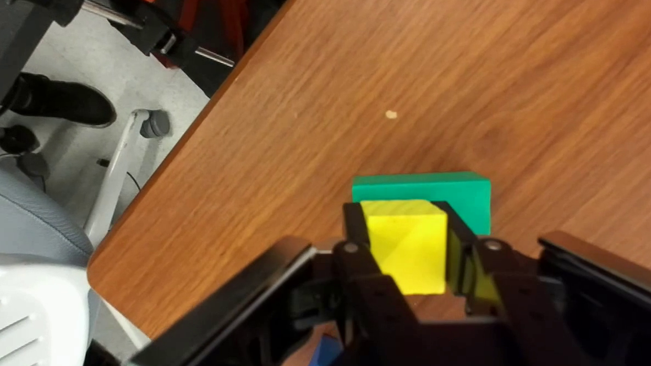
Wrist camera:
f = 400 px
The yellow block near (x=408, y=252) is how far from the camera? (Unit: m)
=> 0.147 m
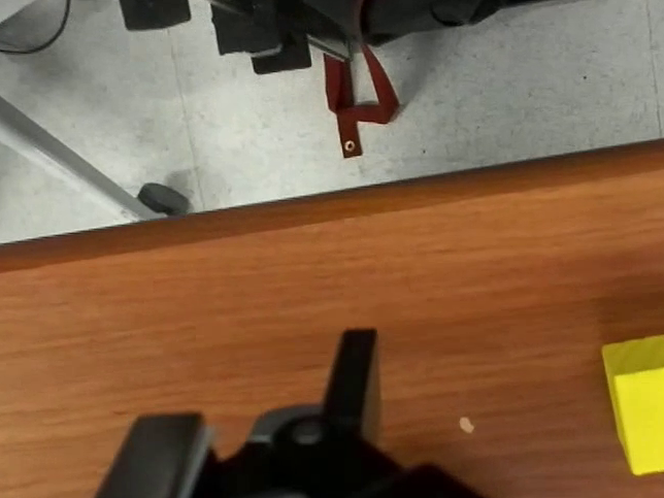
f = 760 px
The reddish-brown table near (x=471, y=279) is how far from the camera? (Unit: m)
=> 0.233 m
